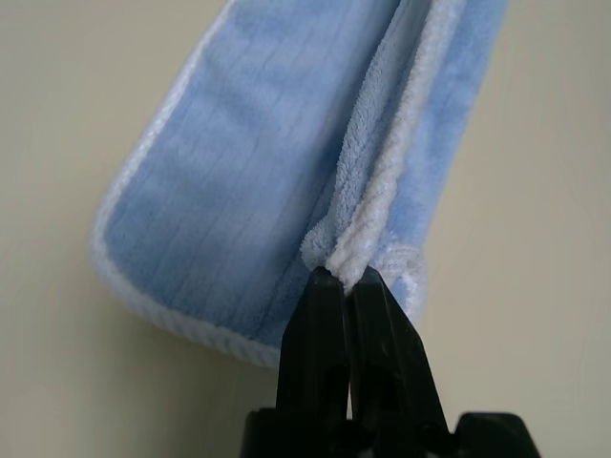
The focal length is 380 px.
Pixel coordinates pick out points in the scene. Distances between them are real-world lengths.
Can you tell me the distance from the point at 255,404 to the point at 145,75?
172 millimetres

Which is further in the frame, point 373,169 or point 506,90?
point 506,90

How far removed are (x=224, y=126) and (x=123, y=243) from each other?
2.89 inches

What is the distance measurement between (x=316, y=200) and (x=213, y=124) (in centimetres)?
6.4

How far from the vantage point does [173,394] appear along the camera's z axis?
164 millimetres

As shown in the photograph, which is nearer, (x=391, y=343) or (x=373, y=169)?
(x=391, y=343)

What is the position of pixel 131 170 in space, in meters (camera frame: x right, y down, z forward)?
(-0.084, -0.030, 0.181)

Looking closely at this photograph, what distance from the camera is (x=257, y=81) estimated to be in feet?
0.63

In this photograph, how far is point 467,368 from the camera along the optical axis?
0.17m

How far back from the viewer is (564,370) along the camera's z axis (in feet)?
0.58

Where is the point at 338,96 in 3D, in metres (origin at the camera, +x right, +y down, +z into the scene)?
(0.017, -0.070, 0.194)

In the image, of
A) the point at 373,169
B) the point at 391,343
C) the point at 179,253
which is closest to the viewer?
the point at 391,343

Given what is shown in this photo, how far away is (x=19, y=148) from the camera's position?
0.18 meters

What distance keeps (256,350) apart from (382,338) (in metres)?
0.09

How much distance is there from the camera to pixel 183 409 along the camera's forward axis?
163 mm

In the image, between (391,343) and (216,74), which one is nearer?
(391,343)

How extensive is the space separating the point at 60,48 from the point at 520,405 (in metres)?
0.29

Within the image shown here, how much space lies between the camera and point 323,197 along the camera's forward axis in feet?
0.59

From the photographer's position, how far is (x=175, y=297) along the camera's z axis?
0.549 feet

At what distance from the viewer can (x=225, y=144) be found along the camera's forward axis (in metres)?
0.18

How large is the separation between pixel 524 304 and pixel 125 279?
7.42 inches

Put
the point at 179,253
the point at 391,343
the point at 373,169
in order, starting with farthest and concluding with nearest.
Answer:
the point at 179,253, the point at 373,169, the point at 391,343

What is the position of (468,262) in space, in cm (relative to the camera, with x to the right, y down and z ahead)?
(8.0, 1.5, 18.6)
